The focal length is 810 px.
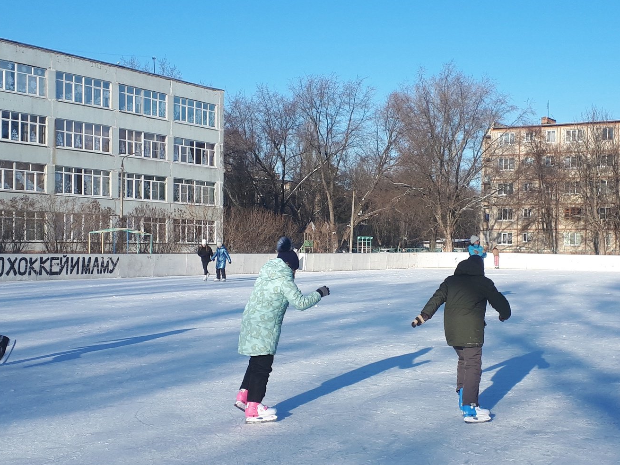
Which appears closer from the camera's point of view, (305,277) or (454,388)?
(454,388)

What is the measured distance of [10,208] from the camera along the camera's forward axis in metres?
35.2

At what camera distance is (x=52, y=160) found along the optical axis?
5060 centimetres

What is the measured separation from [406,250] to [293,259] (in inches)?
2299

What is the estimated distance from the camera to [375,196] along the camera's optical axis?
231ft

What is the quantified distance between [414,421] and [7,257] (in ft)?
84.2

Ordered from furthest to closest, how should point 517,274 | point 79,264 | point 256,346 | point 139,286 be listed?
1. point 517,274
2. point 79,264
3. point 139,286
4. point 256,346

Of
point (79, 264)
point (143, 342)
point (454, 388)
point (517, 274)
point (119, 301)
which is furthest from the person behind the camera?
point (517, 274)

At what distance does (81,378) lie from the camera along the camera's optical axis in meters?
9.59

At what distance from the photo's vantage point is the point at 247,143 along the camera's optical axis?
7400 cm

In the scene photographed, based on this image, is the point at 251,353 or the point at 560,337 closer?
the point at 251,353

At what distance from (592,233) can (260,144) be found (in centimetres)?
3082

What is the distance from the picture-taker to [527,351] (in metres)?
11.7

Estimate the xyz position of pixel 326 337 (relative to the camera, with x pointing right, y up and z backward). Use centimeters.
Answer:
(27, -175, -1341)

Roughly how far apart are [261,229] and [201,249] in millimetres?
13249

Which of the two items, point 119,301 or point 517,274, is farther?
point 517,274

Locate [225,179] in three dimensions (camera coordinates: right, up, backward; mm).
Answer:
(-7788, 4952, -76071)

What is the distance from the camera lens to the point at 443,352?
11.7 meters

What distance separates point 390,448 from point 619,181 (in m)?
64.6

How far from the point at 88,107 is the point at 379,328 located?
42.3 m

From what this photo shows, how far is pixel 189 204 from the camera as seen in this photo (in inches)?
1907

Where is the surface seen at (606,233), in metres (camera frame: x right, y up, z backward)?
(25.47, -0.11, -67.62)

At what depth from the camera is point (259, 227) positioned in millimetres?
46812
